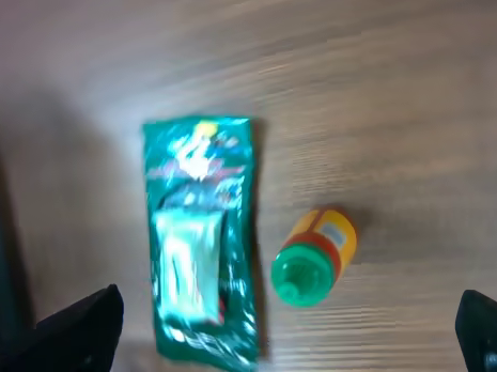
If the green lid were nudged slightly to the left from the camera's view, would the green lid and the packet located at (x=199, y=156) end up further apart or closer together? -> closer together
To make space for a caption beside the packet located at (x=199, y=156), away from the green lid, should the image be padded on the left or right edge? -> left
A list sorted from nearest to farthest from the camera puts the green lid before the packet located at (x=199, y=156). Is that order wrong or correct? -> correct
